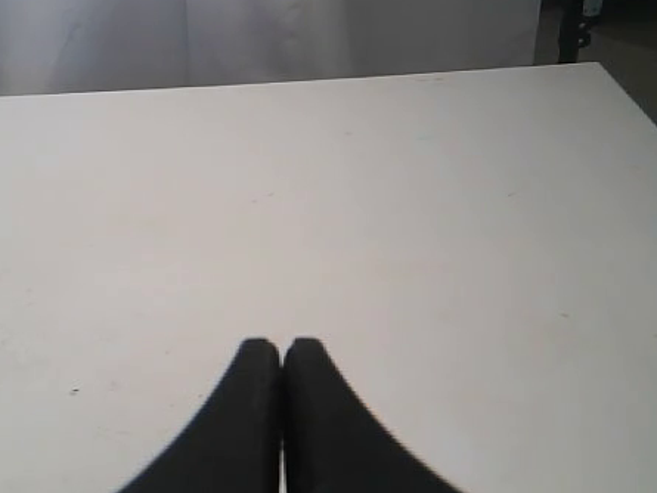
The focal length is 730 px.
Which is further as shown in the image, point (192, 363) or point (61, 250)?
point (61, 250)

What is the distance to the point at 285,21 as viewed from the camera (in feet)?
2.586

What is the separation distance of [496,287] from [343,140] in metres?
0.201

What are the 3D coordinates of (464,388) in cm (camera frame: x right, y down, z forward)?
(6.5, 6.9, 36.1)

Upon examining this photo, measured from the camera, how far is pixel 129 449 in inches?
13.09

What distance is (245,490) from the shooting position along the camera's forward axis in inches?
2.83

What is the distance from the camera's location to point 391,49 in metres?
0.859

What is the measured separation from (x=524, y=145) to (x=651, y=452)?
0.921 feet

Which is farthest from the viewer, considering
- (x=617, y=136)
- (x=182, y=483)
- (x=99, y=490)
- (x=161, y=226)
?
(x=617, y=136)

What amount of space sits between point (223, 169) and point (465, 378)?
260 mm

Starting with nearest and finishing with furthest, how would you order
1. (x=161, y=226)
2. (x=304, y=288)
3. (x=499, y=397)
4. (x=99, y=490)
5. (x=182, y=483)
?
(x=182, y=483) → (x=99, y=490) → (x=499, y=397) → (x=304, y=288) → (x=161, y=226)

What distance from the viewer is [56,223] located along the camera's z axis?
1.596 feet

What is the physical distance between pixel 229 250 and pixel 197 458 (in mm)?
383

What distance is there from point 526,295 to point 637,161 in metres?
0.181

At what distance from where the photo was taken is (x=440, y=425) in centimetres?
34.4

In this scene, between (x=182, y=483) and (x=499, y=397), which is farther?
(x=499, y=397)

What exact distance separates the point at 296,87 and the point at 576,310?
0.350 meters

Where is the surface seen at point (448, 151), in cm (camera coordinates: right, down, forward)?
(8.9, -7.2, 55.5)

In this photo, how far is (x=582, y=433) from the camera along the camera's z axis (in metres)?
0.341

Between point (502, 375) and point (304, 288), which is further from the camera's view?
point (304, 288)

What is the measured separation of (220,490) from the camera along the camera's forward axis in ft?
0.235

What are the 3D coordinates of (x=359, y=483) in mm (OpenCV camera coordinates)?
(3, 24, 74)

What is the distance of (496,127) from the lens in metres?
0.584
